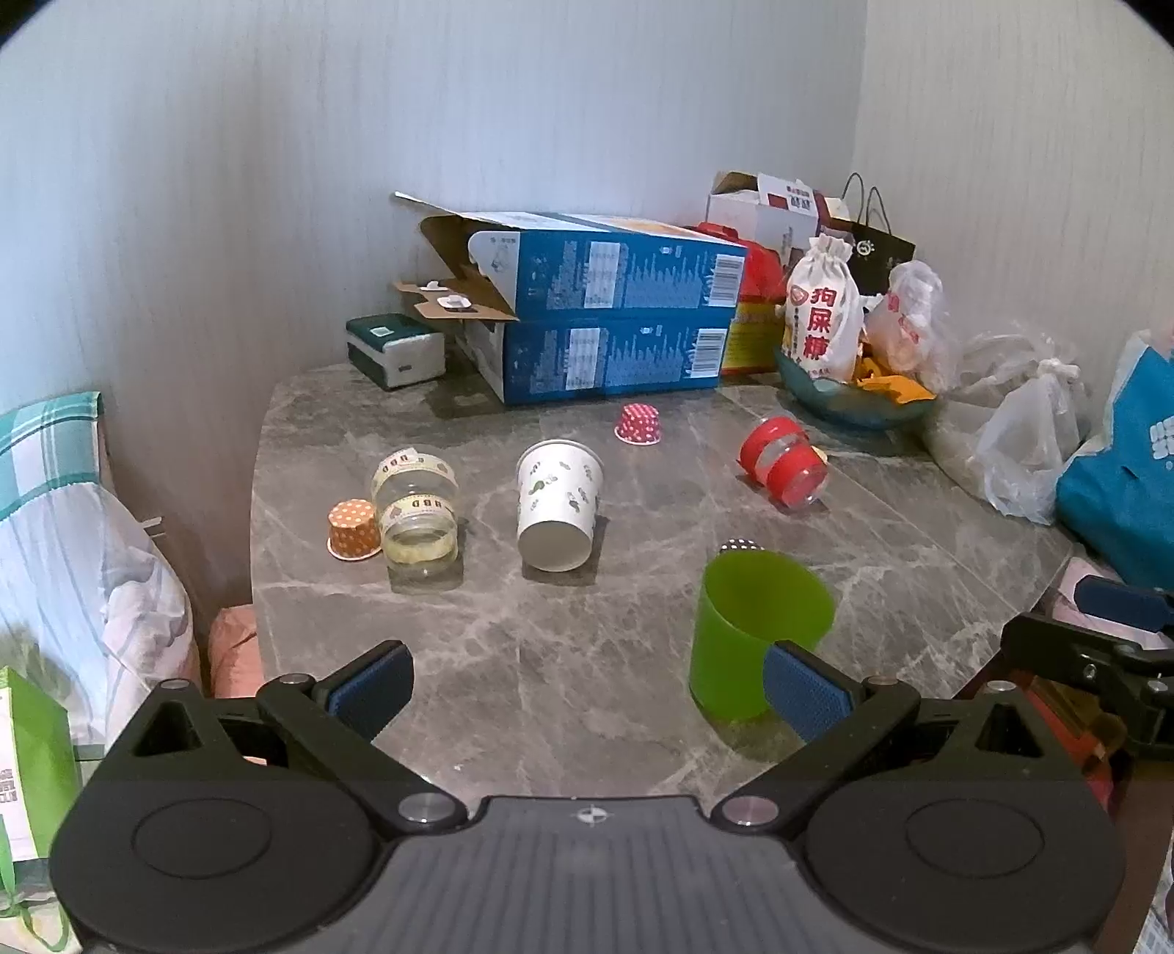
To carry the white patterned paper cup over to the red jar, should the arm head toward the right side of the frame?

Yes.

Suppose the white patterned paper cup is pushed on its right side, camera view. Does it slide toward the red jar?

No.

Where would you grab the bowl @ (852,397), its right or left side, to pull it out toward the nearest side edge of the image?

Right.

Is the bowl @ (852,397)'s pixel x-coordinate less than half the image width?

No.

